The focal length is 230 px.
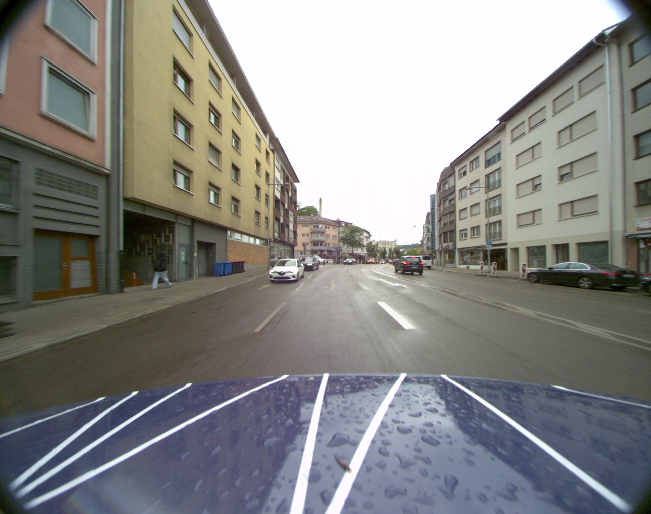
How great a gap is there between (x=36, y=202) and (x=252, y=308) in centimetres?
722

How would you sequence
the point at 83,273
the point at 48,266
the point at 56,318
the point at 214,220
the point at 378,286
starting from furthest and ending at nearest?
the point at 214,220, the point at 378,286, the point at 83,273, the point at 48,266, the point at 56,318

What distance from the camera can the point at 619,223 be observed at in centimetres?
1463

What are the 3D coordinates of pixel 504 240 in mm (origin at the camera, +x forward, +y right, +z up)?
(24469, 19024, 2091)

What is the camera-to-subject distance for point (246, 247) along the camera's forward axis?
73.5 feet

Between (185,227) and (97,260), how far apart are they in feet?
17.9

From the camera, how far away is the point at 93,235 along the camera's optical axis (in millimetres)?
8560

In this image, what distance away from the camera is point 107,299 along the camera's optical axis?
28.9ft

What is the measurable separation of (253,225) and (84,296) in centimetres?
1533

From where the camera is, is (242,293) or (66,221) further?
(242,293)

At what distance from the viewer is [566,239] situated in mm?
17926

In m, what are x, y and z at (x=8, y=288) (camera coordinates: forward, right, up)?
(6.44, -8.98, -0.83)

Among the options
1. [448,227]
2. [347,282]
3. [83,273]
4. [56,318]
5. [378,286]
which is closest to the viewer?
[56,318]

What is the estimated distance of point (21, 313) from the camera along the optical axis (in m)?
6.63

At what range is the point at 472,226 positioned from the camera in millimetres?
30119

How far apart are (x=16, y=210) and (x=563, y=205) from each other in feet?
99.3

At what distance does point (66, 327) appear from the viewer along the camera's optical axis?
225 inches

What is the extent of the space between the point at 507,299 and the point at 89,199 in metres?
16.1

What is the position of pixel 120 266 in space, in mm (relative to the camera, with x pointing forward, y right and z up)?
(9527, -8594, -274)

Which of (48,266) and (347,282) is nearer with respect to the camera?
(48,266)

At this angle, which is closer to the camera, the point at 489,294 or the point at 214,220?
the point at 489,294

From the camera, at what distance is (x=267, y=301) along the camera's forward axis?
8773 mm

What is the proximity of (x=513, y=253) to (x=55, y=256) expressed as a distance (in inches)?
1272
